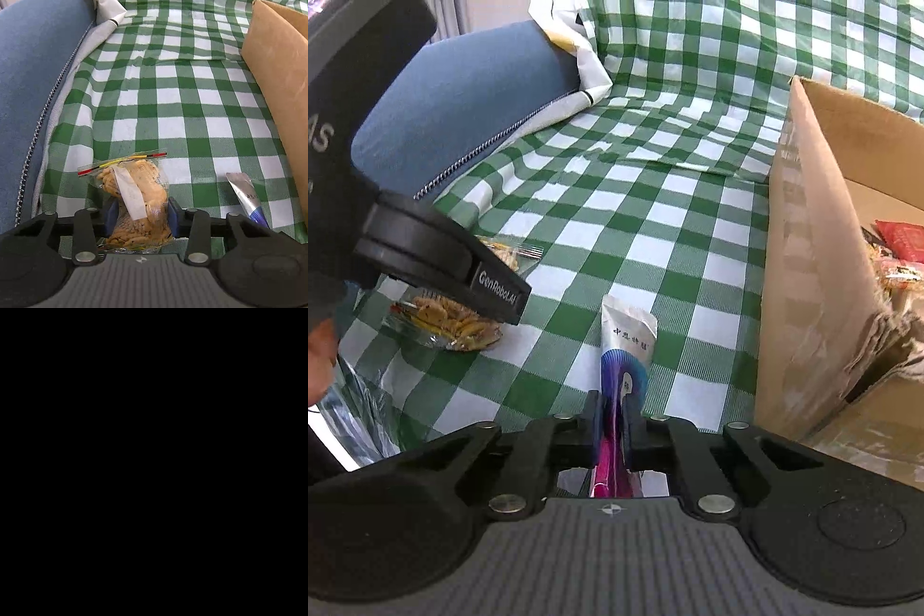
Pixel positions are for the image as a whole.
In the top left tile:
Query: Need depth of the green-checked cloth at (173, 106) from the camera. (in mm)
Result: 257 millimeters.
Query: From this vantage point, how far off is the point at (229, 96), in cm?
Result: 26.9 centimeters.
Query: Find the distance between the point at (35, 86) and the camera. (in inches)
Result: 7.7 inches.
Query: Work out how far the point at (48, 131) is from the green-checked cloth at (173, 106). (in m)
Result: 0.170 meters.
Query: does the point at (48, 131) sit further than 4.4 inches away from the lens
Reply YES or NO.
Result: YES.
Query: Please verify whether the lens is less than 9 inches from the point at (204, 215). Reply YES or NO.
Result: YES.
